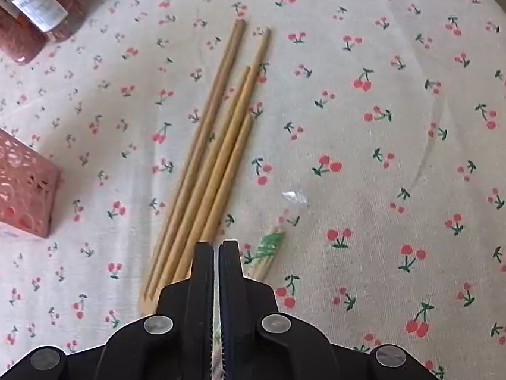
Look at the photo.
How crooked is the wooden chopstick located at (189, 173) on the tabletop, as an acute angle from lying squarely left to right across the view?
69 deg

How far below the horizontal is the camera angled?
64 deg

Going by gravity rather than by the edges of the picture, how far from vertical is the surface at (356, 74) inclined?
90 deg

